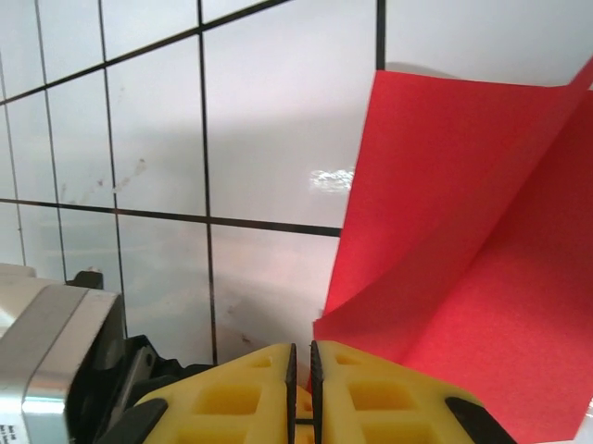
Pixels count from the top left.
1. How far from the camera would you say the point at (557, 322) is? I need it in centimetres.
11.0
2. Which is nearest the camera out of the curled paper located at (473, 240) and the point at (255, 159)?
curled paper located at (473, 240)
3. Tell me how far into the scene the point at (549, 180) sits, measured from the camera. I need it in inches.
4.2
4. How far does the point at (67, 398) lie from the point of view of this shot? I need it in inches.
3.9
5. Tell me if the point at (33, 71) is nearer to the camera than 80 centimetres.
Yes.
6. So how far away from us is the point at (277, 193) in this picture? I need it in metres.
0.172
